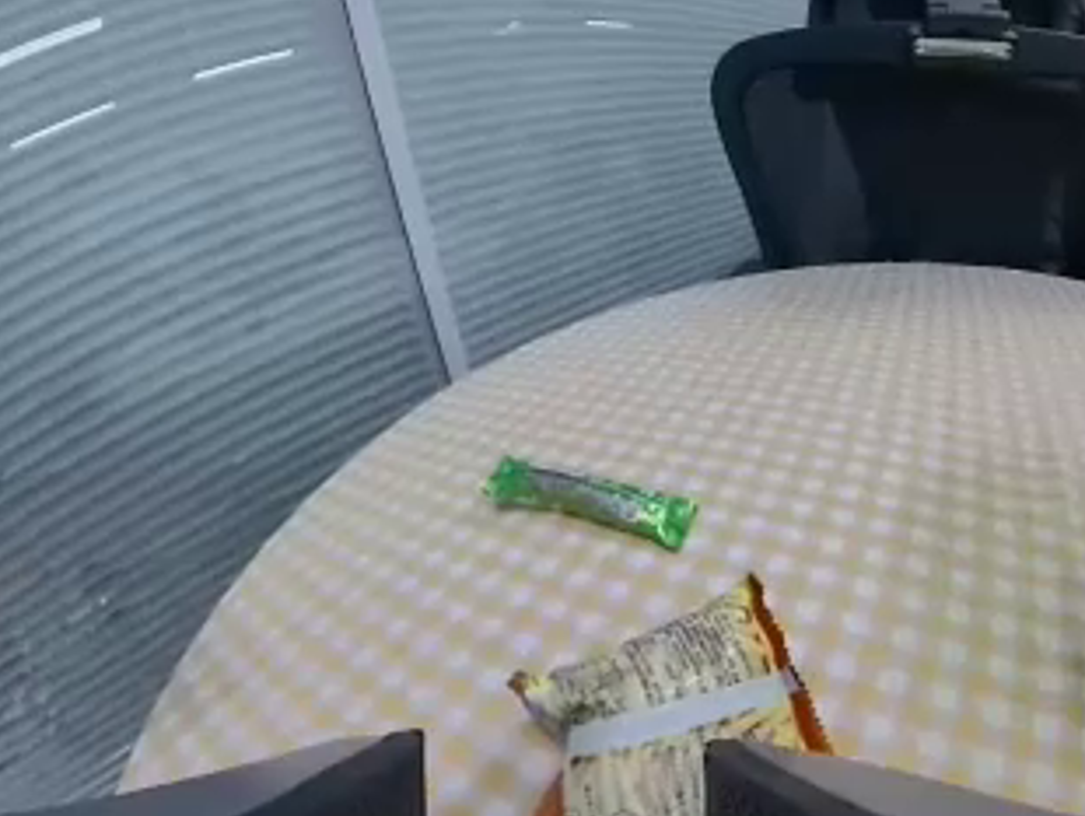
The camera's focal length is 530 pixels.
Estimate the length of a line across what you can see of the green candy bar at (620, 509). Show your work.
Real size: about 10.8 cm
Endpoints: (493, 480), (690, 526)
Size in pixels = sqrt((690 - 493)^2 + (526 - 480)^2) = 202 px
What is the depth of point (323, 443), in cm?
61.7
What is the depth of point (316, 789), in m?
0.073
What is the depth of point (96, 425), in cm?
44.0
